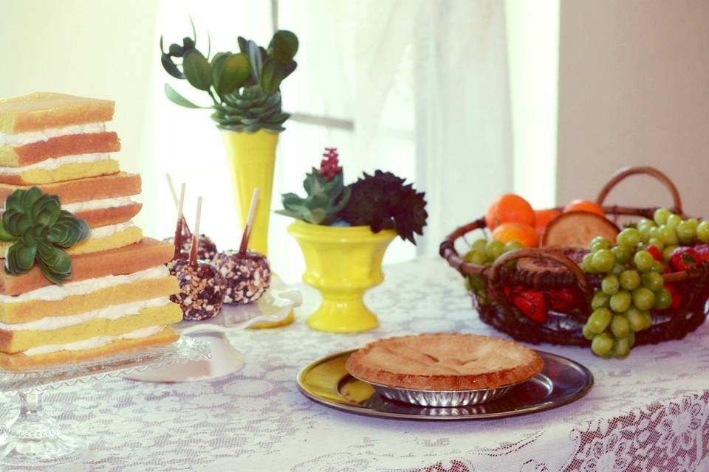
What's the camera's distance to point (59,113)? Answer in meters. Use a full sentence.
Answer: The camera is separated from point (59,113) by 1.52 meters.
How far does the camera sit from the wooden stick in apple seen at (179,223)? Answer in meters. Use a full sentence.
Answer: The distance between the lens and the wooden stick in apple seen at (179,223) is 1.79 meters.
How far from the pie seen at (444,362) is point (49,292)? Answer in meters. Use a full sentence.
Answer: The vector from point (49,292) to the pie seen at (444,362) has a length of 0.46 meters.
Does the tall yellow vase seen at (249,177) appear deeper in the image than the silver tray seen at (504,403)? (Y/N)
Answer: Y
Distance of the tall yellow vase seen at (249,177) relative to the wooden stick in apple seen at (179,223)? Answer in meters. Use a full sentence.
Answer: Measured point to point, the wooden stick in apple seen at (179,223) and the tall yellow vase seen at (249,177) are 0.18 meters apart.
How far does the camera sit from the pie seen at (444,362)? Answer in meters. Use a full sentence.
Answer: The z-distance from the camera to the pie seen at (444,362) is 1.66 meters.
